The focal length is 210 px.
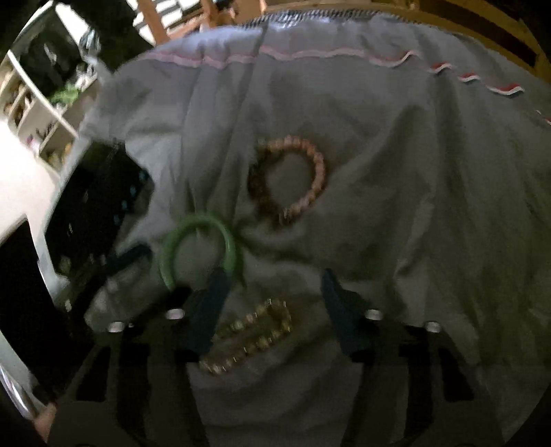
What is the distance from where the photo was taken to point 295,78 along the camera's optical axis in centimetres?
19.4

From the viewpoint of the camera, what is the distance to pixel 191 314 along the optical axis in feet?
0.24

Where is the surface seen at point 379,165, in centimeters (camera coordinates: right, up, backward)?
(7.2, 4.0, -13.3)

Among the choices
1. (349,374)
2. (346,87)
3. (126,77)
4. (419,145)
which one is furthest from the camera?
(126,77)

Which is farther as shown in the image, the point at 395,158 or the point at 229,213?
the point at 229,213

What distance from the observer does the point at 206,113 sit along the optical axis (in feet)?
0.73

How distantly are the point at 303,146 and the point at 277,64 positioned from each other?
0.497 ft

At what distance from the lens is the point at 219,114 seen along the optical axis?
8.39 inches

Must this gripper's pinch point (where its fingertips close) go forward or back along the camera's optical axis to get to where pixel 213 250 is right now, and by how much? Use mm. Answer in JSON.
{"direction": "forward", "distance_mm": 38}

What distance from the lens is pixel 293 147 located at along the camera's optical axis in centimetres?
16.9

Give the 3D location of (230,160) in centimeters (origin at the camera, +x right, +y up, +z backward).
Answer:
(-4.0, 5.5, -18.0)

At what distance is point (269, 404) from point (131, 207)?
0.855 ft

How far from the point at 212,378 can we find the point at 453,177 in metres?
0.22

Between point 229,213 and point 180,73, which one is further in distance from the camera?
point 180,73

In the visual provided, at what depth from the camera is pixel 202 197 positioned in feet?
0.61

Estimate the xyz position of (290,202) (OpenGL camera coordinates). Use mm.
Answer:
(11, 15, -161)

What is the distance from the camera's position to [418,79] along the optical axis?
0.442 feet

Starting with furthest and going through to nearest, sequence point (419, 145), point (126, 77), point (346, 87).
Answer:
point (126, 77) → point (346, 87) → point (419, 145)

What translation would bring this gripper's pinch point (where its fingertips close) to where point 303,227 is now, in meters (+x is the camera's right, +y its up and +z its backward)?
(0.018, 0.033, -0.022)

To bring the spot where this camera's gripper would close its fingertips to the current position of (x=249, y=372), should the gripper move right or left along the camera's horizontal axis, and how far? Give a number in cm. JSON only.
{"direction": "left", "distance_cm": 1.9}

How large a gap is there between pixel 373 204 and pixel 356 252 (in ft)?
0.11

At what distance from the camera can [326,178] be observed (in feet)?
0.52

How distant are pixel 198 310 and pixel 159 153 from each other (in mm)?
241

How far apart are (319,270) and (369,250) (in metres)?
0.04

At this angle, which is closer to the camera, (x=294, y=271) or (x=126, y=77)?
(x=294, y=271)

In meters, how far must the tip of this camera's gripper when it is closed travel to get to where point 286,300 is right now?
0.02

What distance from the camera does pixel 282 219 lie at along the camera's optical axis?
158 millimetres
